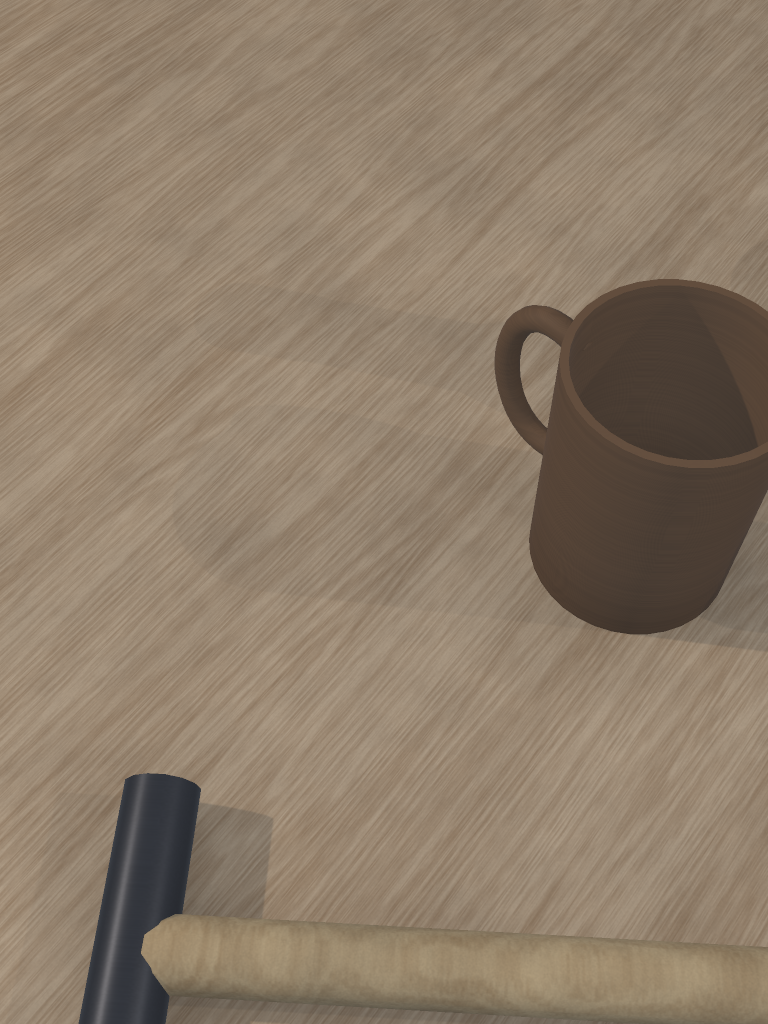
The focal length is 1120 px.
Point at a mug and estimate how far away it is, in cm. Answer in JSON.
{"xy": [659, 396], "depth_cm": 43.3}
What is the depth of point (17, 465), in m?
0.48
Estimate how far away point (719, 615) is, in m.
0.44
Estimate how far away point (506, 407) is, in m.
0.45
